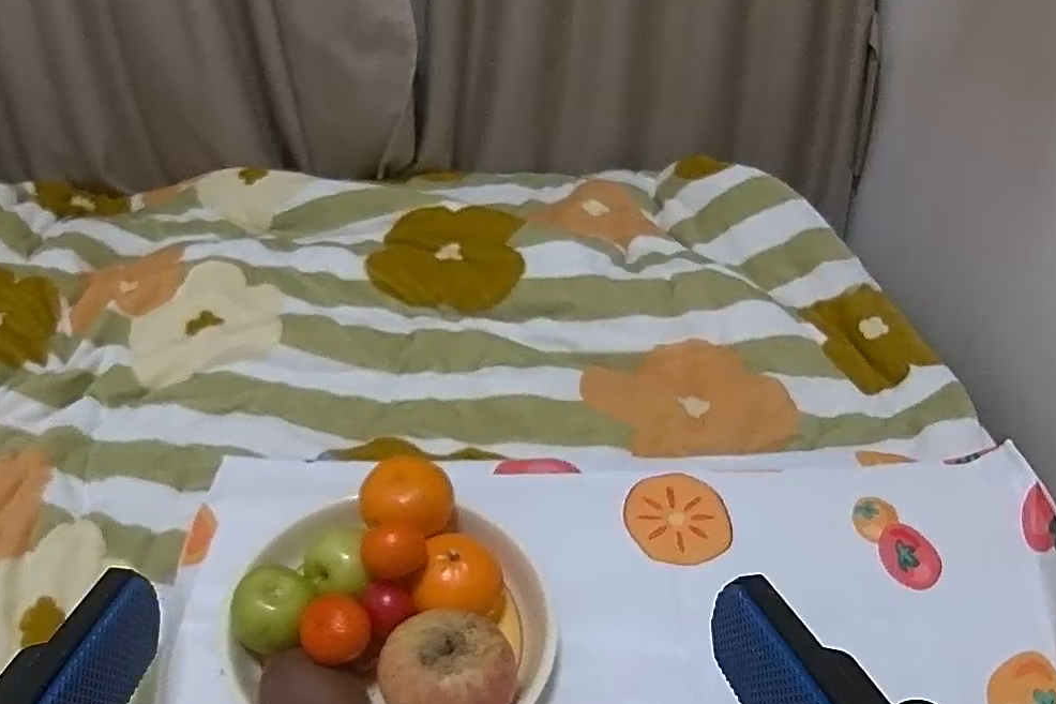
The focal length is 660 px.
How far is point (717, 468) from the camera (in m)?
0.497
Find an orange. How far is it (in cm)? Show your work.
Position in the image: (403, 489)
Opposite edges: (362, 486), (453, 502)
Span in the image = sqrt((453 - 362)**2 + (502 - 486)**2) = 92 px
True span ~ 5.6 cm
Distance from the camera = focal length * true span / span in the image = 660 * 5.6 / 92 = 40.2 cm
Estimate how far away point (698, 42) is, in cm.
116.5
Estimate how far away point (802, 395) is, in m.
0.775
